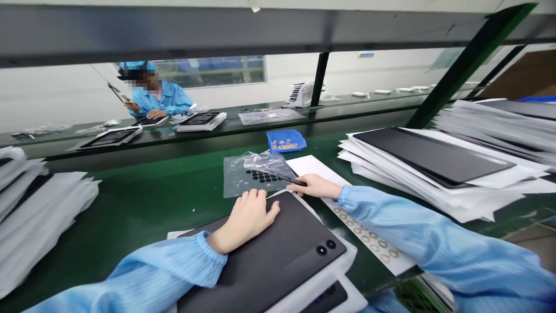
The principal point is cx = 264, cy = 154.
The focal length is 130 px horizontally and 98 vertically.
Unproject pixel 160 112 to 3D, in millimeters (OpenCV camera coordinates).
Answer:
(-821, -444, 1062)

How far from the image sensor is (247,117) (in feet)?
2.98

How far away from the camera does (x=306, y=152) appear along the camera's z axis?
0.47 metres

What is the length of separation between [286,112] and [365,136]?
671 millimetres

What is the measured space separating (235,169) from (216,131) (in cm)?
48.1

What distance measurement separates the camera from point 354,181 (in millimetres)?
348

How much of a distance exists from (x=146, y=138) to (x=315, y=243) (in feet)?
3.74

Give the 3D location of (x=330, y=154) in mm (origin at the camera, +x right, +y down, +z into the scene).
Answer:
(219, -4, 451)

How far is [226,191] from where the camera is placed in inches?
13.38

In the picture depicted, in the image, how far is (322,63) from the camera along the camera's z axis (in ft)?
2.79

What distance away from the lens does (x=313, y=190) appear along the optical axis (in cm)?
27.1

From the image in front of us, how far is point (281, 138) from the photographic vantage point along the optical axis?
567mm

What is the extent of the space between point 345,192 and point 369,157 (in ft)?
0.62

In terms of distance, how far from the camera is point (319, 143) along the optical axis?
0.52m

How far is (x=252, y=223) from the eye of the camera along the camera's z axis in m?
0.22

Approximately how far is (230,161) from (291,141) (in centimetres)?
27.4

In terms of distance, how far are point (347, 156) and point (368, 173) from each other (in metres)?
0.08

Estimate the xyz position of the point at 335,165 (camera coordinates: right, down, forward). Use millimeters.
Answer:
(213, 41, 407)
